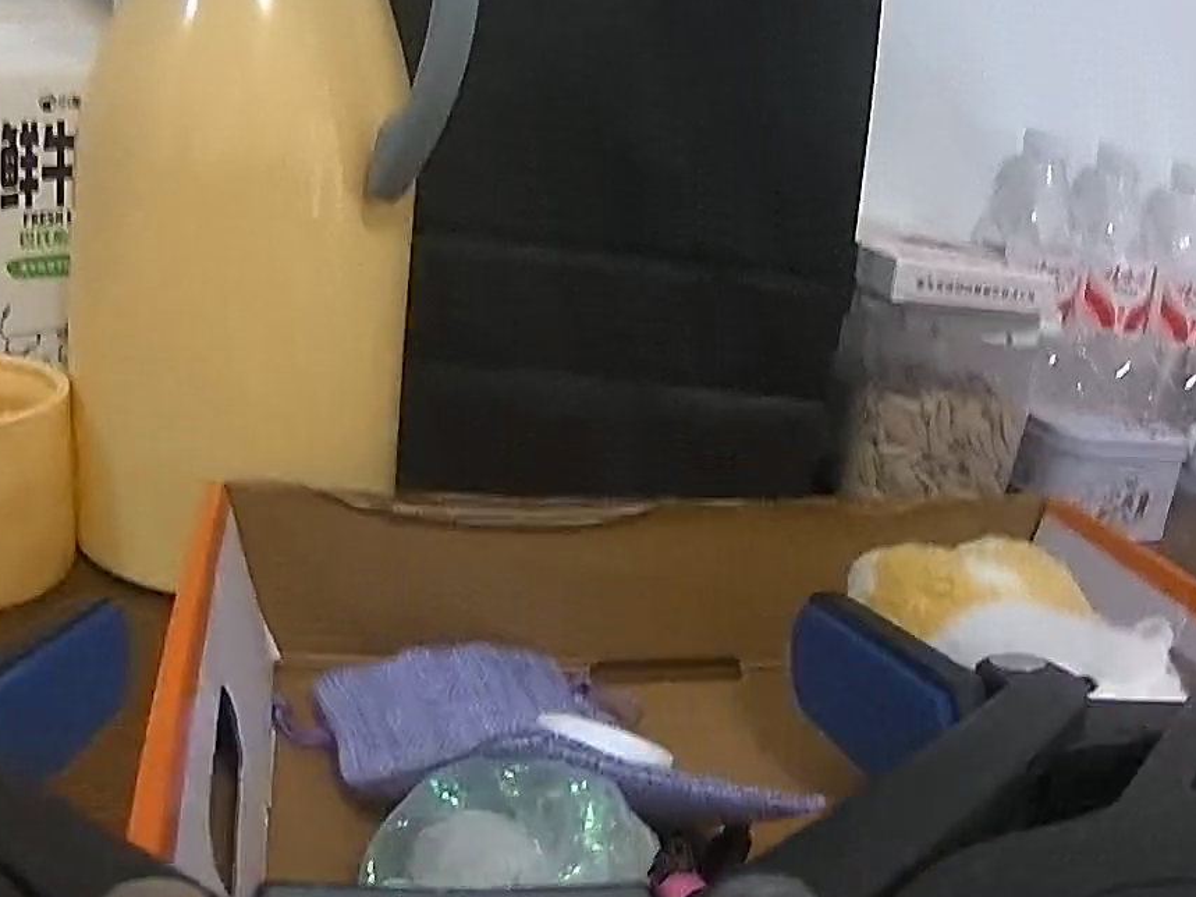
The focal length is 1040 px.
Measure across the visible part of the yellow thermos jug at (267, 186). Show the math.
Real size ≈ 12.8 cm
Opposite edges: (77, 152), (410, 212)
Size in pixels = √((410 - 77)² + (212 - 152)²) = 338 px
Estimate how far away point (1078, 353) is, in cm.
57.3
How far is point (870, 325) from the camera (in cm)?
50.3
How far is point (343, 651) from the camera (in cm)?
34.5
